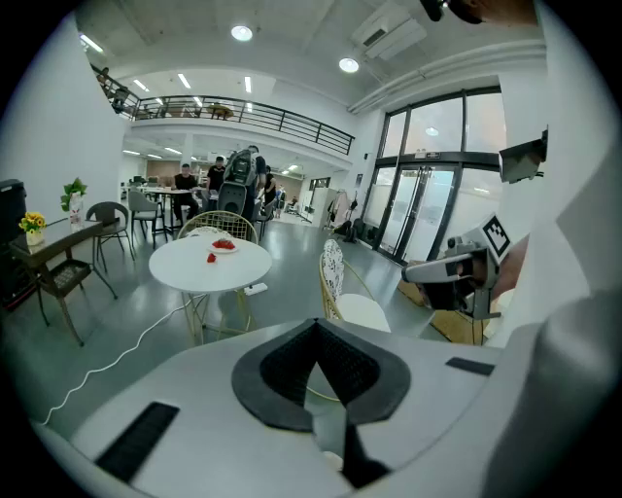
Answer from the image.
### What distance is pixel [268, 202] from the camera at?
Options: 9 ft | 13 ft
9 ft

### Can you tell how far pixel [346, 279] is from the camera?
Options: 7 ft | 4 ft
7 ft

### pixel [426, 137] further than 5 ft from cam
Options: No | Yes
Yes

### how far pixel [250, 326] from pixel [211, 278]
Options: 1 ft | 3 ft
3 ft

### Distance of pixel [326, 131] from the lens?
Options: 14 ft | 25 ft
14 ft

### Which is at less depth: pixel [250, 326] or pixel [211, 278]?
Options: pixel [250, 326] | pixel [211, 278]
pixel [211, 278]

### Please report the distance between the lens and pixel [245, 327].
Options: 2 ft | 3 ft
3 ft

### Roughly how far is pixel [268, 202] from pixel [326, 131] in the actual scene?
Options: 13 ft | 5 ft | 4 ft | 8 ft
13 ft

